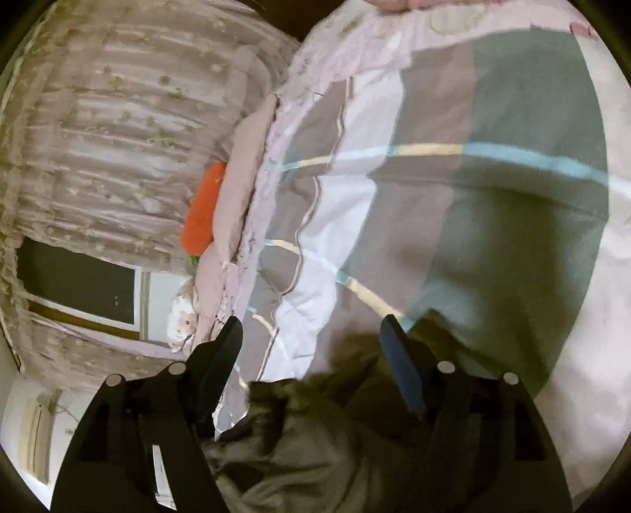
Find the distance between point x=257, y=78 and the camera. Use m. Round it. 1.06
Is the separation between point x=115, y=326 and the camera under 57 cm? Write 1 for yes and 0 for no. 0
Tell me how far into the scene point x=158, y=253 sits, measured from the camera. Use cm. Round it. 117
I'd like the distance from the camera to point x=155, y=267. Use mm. 1173
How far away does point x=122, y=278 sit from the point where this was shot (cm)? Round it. 119
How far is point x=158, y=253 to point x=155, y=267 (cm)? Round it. 8
